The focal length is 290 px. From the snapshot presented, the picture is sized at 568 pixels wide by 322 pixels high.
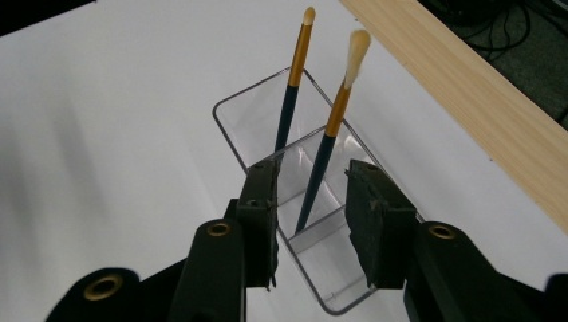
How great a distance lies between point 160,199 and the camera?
25.7cm

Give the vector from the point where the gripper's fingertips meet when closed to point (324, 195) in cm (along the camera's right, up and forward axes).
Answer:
(2.6, -2.2, 13.3)

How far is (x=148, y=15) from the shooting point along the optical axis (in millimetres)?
347

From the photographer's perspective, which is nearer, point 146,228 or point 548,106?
point 146,228

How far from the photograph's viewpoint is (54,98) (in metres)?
0.31

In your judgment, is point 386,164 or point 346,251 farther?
point 386,164

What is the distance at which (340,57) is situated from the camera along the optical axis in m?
0.31

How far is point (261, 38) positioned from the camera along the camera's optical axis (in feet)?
1.07

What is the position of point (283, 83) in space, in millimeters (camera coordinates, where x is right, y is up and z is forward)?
(0, 49, 184)

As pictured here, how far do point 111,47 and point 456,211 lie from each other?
15.39 inches

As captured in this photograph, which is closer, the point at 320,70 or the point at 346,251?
the point at 346,251

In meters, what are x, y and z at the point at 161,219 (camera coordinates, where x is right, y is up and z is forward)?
(-0.105, -0.050, 0.250)

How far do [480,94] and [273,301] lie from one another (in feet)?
0.97

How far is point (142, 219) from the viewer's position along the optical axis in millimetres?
251

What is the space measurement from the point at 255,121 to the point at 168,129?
0.13 m

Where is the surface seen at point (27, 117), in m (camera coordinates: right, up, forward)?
(-0.266, 0.045, 0.300)

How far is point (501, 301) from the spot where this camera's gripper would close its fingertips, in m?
0.07

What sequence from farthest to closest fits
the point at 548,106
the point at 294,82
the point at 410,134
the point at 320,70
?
1. the point at 548,106
2. the point at 320,70
3. the point at 410,134
4. the point at 294,82

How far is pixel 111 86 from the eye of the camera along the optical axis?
12.21 inches

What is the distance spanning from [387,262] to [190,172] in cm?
22.3

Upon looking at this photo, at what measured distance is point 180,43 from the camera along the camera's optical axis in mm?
329

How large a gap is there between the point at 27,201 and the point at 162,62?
18.6cm

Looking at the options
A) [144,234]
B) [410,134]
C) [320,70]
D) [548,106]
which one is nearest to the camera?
[144,234]

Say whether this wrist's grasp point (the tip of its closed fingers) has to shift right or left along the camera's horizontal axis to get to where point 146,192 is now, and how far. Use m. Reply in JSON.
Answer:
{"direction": "left", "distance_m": 0.132}

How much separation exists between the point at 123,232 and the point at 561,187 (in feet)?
1.31

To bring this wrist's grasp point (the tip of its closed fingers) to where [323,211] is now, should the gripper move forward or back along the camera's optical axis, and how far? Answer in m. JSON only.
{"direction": "forward", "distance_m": 0.129}

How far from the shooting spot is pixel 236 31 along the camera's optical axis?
331 mm
